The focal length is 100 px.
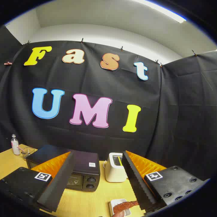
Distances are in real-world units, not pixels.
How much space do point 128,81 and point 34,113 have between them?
3.178 ft

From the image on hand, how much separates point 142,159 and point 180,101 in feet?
3.416

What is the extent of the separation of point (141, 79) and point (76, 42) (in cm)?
87.8

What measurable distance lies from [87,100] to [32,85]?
57.8 cm

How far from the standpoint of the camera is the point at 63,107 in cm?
78.9

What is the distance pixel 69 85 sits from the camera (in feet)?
2.656

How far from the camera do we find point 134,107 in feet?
3.142

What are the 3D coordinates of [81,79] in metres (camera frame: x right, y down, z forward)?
(-0.236, -0.305, 0.837)

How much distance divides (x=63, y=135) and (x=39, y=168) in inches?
31.15

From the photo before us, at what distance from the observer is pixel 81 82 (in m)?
0.835

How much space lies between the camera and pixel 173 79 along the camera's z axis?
941 millimetres

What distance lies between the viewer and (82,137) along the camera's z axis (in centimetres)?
81.1

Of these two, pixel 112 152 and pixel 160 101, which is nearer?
pixel 112 152

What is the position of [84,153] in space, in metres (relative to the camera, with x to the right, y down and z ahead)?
(-0.129, 0.281, 0.481)

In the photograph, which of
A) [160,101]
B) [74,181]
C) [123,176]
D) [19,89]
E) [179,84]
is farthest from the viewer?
[160,101]

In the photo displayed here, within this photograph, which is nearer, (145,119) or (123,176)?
(123,176)

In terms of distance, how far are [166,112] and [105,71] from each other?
818 millimetres

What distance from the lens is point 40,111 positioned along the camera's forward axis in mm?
729

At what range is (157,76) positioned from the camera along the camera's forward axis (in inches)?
42.47

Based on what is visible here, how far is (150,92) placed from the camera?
1.029m

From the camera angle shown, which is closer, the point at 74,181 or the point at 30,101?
the point at 74,181

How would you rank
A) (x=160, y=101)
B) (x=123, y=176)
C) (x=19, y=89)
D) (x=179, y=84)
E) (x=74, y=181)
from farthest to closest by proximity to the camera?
1. (x=160, y=101)
2. (x=179, y=84)
3. (x=19, y=89)
4. (x=123, y=176)
5. (x=74, y=181)

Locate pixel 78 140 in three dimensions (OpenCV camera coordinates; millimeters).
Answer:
(-260, 328, 798)
